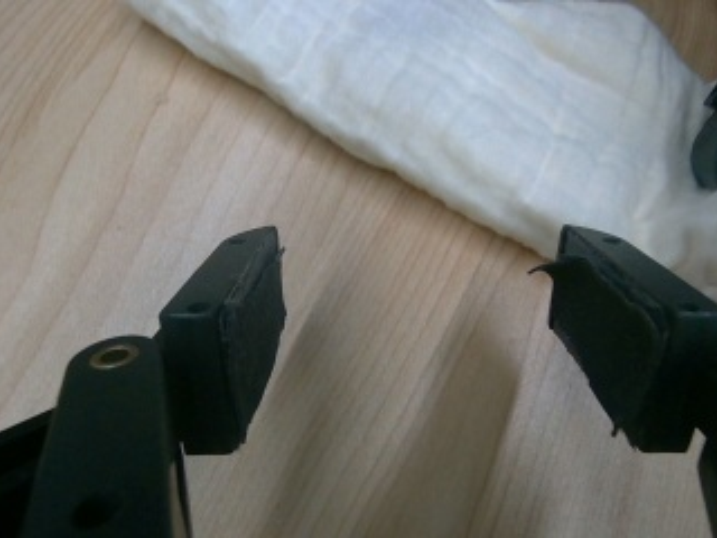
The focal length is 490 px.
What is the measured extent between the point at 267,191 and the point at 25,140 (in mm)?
67

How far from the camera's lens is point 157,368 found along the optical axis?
0.07m

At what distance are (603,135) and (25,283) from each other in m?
0.15

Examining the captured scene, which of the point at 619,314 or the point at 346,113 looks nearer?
the point at 619,314

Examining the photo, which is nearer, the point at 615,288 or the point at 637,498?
the point at 615,288

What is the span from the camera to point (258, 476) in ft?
0.35

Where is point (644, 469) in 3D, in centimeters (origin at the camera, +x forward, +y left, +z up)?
(10.7, -6.5, -4.6)

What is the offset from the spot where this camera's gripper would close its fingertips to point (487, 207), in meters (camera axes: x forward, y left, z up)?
(0.011, -0.017, 0.018)

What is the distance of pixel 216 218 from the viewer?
12.7cm

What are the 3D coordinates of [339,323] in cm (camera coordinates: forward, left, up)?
(11.8, 0.4, -1.3)

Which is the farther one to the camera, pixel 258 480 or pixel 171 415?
pixel 258 480

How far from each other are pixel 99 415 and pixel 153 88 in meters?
0.11

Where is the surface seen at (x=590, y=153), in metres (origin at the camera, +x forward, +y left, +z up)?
(0.114, -0.056, 0.028)

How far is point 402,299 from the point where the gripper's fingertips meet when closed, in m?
0.01

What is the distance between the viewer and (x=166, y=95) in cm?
14.2

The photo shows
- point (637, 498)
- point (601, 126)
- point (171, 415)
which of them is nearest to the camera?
point (171, 415)

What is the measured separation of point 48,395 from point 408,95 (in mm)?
111

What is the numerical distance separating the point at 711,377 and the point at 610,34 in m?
0.11

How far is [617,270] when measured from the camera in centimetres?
7.8

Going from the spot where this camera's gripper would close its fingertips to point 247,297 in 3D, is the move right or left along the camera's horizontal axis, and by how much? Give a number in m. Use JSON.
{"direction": "left", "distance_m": 0.033}

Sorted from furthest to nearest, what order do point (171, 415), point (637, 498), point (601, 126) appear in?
point (601, 126) → point (637, 498) → point (171, 415)

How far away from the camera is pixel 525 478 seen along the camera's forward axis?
10.6cm

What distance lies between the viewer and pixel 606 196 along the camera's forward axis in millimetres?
109

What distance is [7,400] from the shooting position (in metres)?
0.11

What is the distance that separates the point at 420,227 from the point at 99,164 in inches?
3.42

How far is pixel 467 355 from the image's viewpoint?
116mm

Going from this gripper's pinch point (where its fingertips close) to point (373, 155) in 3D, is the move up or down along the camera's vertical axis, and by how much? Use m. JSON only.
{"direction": "up", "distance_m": 0.032}
